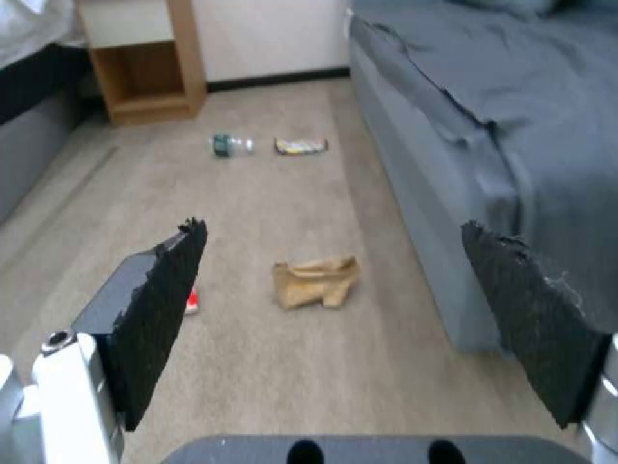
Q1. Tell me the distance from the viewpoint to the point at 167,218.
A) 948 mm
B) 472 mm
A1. A

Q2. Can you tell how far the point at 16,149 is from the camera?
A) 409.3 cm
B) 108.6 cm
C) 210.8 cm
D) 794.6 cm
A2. B

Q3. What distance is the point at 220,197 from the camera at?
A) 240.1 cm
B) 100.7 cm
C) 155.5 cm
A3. B

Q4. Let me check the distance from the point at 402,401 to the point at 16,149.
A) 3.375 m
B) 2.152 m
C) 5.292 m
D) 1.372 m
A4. D

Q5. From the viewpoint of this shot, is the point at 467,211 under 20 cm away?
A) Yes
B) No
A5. B

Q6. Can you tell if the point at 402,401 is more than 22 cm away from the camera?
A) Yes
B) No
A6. A

